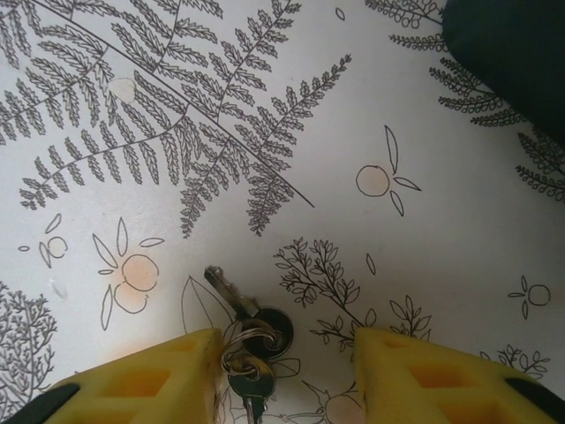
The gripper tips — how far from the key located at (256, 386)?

0.016 m

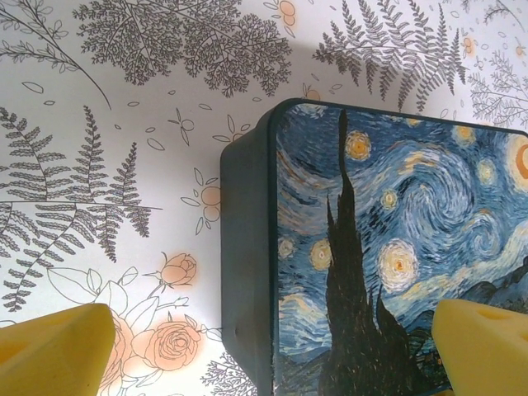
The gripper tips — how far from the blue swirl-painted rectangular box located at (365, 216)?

0.062 m

